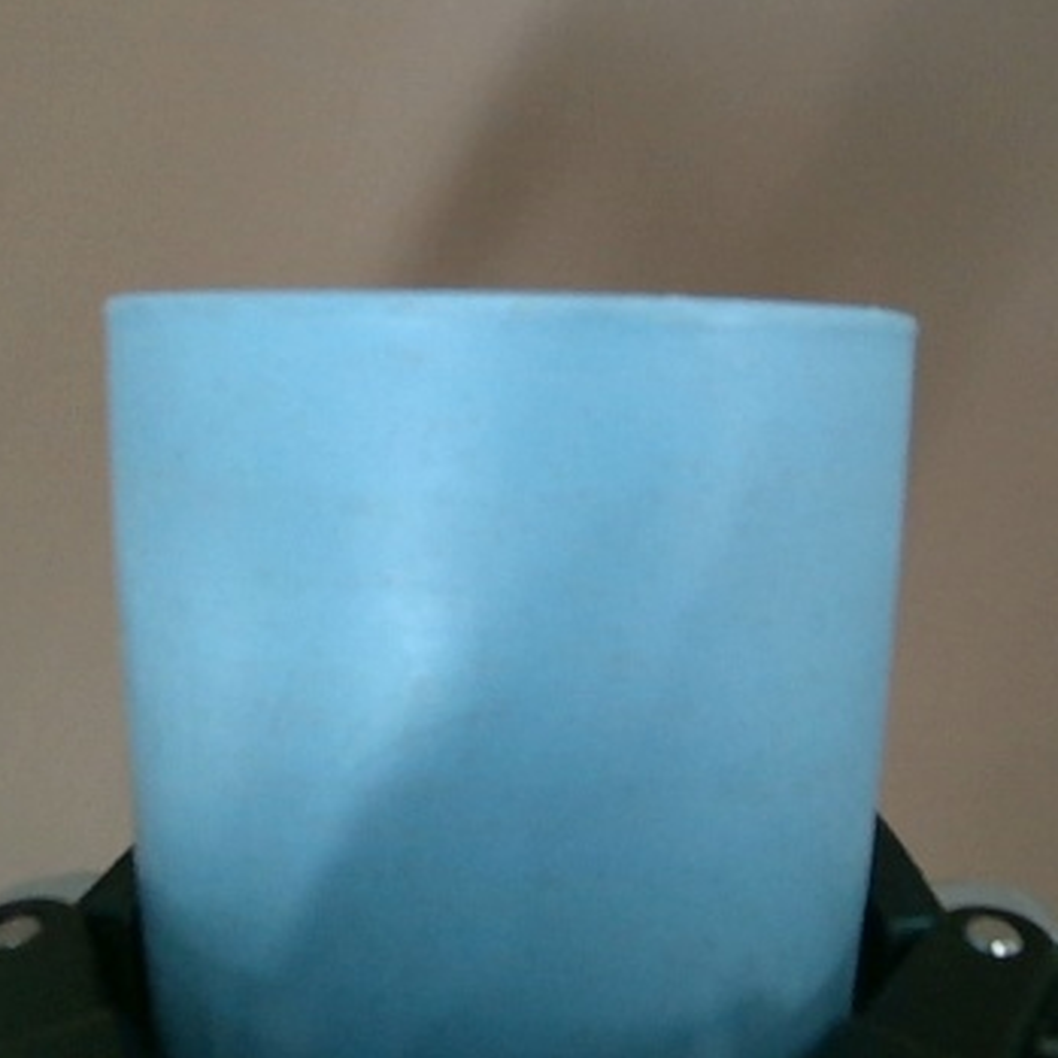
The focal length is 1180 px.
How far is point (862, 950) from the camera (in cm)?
12.6
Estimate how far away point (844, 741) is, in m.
0.128
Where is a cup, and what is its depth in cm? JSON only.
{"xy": [507, 586], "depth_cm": 11.1}
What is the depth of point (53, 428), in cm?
50.6
